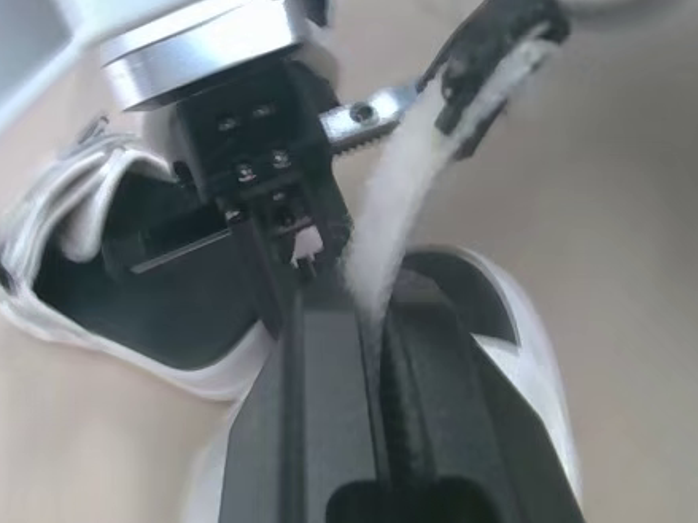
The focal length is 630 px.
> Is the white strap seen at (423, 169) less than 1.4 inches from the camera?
no
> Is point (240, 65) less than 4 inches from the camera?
no
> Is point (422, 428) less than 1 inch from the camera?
no
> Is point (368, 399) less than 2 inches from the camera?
no
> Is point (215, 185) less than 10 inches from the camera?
yes
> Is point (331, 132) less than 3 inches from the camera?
no
